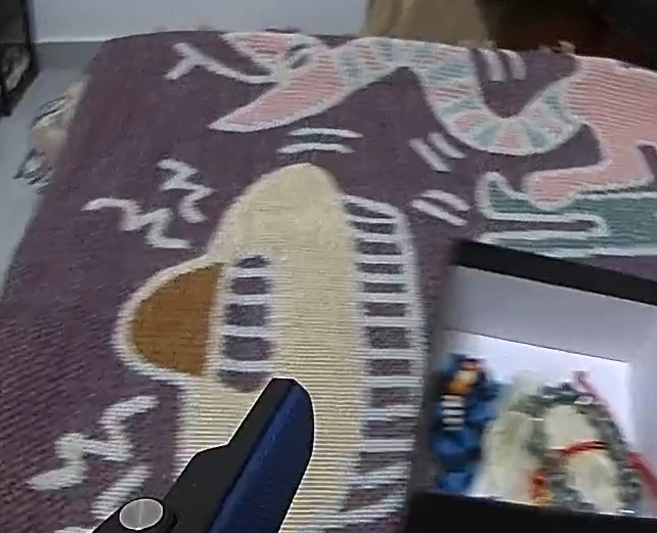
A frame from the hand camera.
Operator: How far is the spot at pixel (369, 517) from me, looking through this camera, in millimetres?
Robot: Roughly 231 millimetres.
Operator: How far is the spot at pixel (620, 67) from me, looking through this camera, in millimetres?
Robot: Roughly 438 millimetres.
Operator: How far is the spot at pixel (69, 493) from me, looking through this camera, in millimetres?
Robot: Roughly 225 millimetres.
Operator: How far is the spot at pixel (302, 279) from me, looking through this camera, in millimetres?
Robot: Roughly 312 millimetres.
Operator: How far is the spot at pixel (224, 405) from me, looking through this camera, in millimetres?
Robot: Roughly 262 millimetres.
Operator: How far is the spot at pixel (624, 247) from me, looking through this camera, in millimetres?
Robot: Roughly 342 millimetres.
